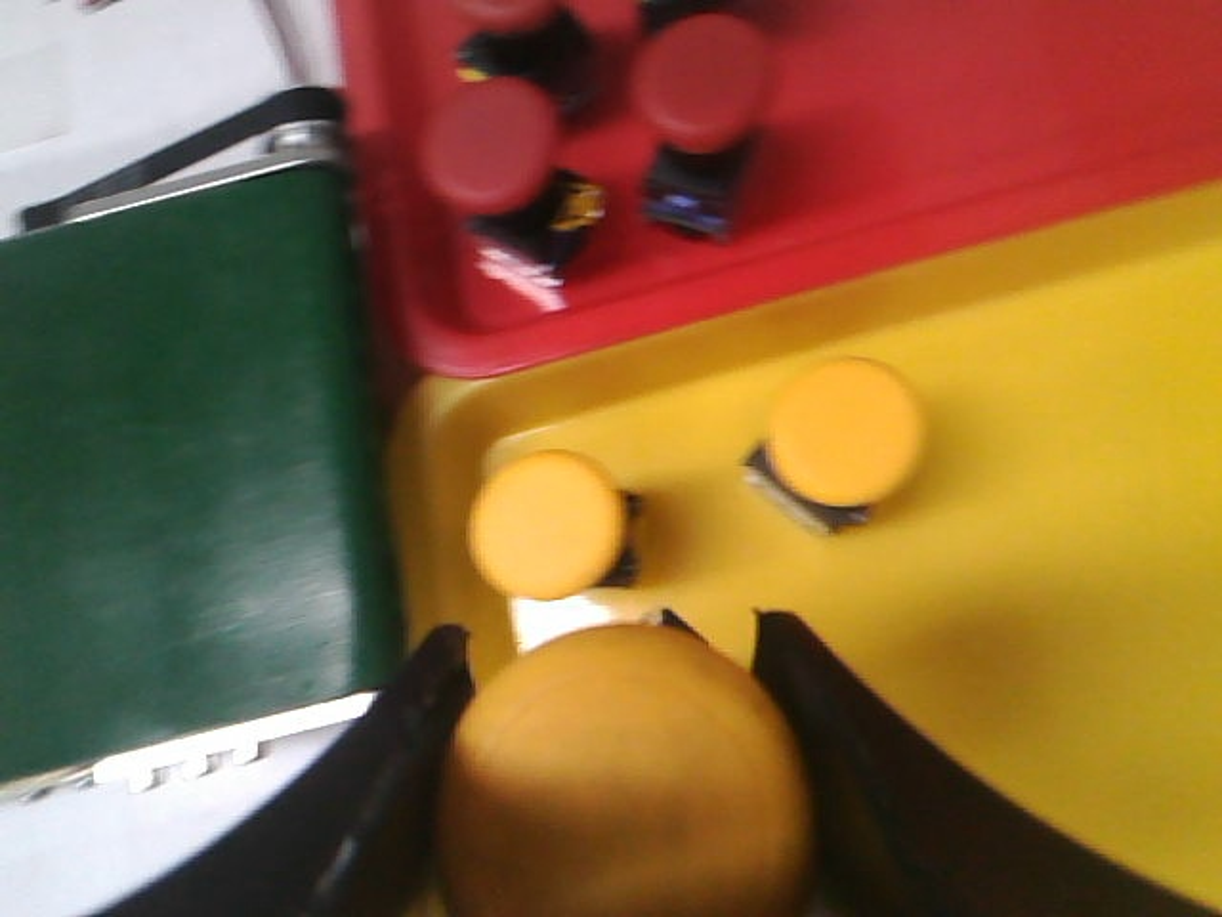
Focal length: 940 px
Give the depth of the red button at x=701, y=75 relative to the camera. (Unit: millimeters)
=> 252 mm.
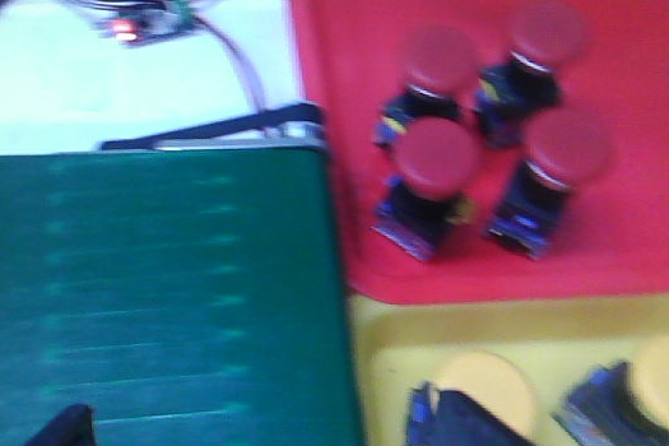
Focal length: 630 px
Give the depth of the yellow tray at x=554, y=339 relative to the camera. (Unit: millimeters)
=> 323 mm.
